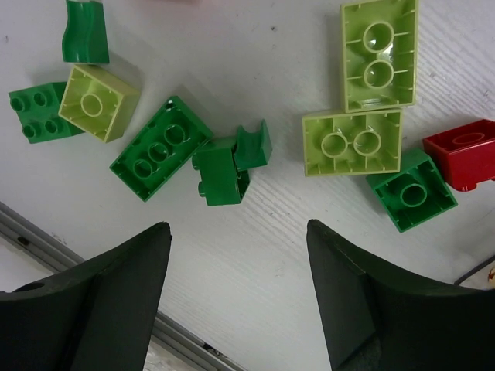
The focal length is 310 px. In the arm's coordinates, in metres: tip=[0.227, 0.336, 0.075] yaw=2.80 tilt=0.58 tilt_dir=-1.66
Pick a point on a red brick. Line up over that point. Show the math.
Red brick: pixel (463, 153)
Spot straight below the gripper: (253, 193)
Gap right in the picture ≈ 0.103 m
Gap up in the picture ≈ 0.037 m
Picture right, in the arm's axes = (cos(yaw), sin(yaw)) = (cos(2.80), sin(2.80)) = (-0.942, 0.335)
Picture up, in the arm's axes = (-sin(yaw), cos(yaw)) = (-0.335, -0.942)
Move = gap right * picture right + gap up * picture up = 0.103 * (-0.942, 0.335) + 0.037 * (-0.335, -0.942) = (-0.109, 0.000) m
New position = tip + move = (0.227, 0.336) + (-0.109, 0.000) = (0.118, 0.336) m
Distance to move = sqrt((-0.109)^2 + 0.000^2) = 0.109 m
Lined up to begin with (within 0.02 m)? 0.109 >= 0.02, so no
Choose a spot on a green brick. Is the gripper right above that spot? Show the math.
Green brick: pixel (222, 172)
Spot straight below the gripper: (253, 193)
Gap right in the picture ≈ -0.011 m
Gap up in the picture ≈ 0.023 m
Picture right, in the arm's axes = (cos(yaw), sin(yaw)) = (cos(2.80), sin(2.80)) = (-0.942, 0.335)
Picture up, in the arm's axes = (-sin(yaw), cos(yaw)) = (-0.335, -0.942)
Move = gap right * picture right + gap up * picture up = -0.011 * (-0.942, 0.335) + 0.023 * (-0.335, -0.942) = (0.003, -0.025) m
New position = tip + move = (0.227, 0.336) + (0.003, -0.025) = (0.230, 0.311) m
Distance to move = sqrt(0.003^2 + (-0.025)^2) = 0.025 m
Lined up (within 0.02 m)? 0.025 >= 0.02, so no
